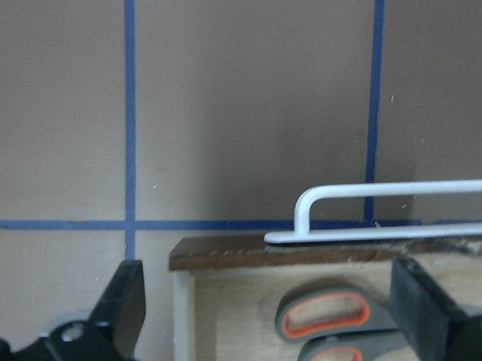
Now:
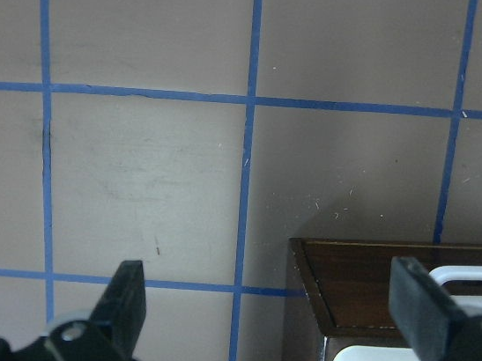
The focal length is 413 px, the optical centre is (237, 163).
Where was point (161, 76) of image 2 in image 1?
[24, 203]
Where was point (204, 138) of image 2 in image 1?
[80, 272]
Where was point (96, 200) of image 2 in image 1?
out of view
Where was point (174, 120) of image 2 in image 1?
[43, 252]
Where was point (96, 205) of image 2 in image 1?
out of view
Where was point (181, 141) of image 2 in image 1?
[53, 276]
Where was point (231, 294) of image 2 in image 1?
out of view
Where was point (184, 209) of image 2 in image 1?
hidden
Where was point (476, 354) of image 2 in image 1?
on the gripper
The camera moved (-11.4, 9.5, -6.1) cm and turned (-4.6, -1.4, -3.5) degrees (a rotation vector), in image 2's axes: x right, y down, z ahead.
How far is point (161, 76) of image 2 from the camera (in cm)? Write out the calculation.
Same point in image 1: (24, 203)
Lens distortion: small
With the camera's turn undone = (24, 203) rotated by (4.6, 1.4, 3.5) degrees = (36, 157)
Disparity in x = 36 − 161 = -125 px
Pixels from centre = 36 − 237 = -201 px
Depth = (focal length × move right − pixels from centre × move ahead) ÷ disparity = (413 × (-11.4) − (-201) × (-6.1)) ÷ (-125) = (-4708.2 − 1226.1) ÷ (-125) = -5934.3 ÷ (-125) = 47.5 cm
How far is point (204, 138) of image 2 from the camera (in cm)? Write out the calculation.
Same point in image 1: (80, 272)
Lens distortion: small
With the camera's turn undone = (80, 272) rotated by (4.6, 1.4, 3.5) degrees = (89, 227)
Disparity in x = 89 − 204 = -115 px
Pixels from centre = 89 − 237 = -148 px
Depth = (focal length × move right − pixels from centre × move ahead) ÷ disparity = (413 × (-11.4) − (-148) × (-6.1)) ÷ (-115) = (-4708.2 − 902.8) ÷ (-115) = -5611 ÷ (-115) = 48.8 cm
